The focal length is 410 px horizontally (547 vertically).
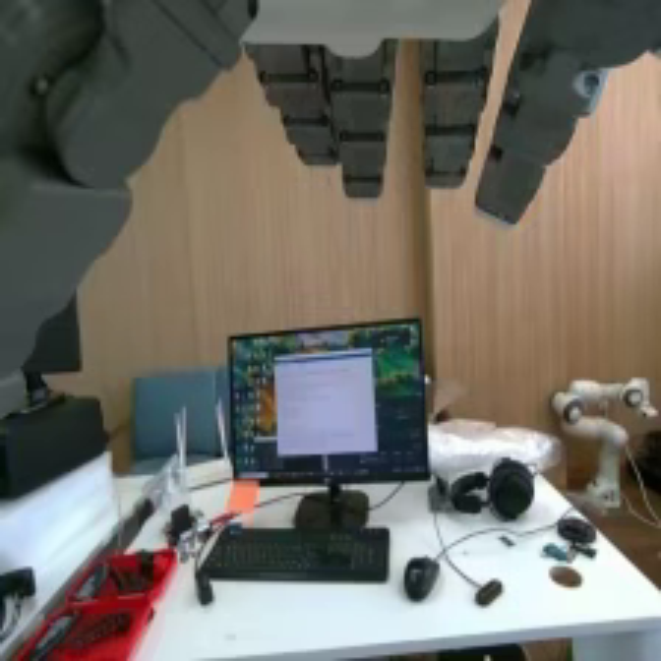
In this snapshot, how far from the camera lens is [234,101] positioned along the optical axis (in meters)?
2.642

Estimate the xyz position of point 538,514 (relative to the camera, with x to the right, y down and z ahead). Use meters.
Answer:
(0.511, 0.351, 1.006)

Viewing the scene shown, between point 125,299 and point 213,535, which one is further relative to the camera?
point 125,299

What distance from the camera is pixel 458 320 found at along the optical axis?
8.006ft

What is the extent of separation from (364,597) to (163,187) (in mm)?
2458

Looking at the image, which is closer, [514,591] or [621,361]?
[514,591]

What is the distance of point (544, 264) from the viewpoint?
97.39 inches

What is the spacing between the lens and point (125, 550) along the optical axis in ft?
3.547

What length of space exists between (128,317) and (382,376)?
2216mm

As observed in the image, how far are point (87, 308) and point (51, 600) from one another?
6.920 feet

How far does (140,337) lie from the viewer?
2690 millimetres

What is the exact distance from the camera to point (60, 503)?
1.087 meters

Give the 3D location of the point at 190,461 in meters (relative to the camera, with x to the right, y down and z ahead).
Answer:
(-0.822, 0.570, 2.297)

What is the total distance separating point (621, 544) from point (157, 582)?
2.340 metres

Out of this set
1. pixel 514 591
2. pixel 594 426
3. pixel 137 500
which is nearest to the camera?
pixel 514 591

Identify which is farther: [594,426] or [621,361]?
[621,361]

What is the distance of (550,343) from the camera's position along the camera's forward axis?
2.488 metres

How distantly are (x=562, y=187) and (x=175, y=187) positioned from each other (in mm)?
2466

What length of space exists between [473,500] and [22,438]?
1.152 metres

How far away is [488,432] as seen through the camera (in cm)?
117.8

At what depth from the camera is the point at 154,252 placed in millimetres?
2669

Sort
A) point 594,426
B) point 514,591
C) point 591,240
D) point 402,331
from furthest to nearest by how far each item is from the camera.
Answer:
point 591,240
point 594,426
point 402,331
point 514,591

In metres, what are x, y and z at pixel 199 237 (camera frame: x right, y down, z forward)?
(-0.896, -0.456, 2.669)
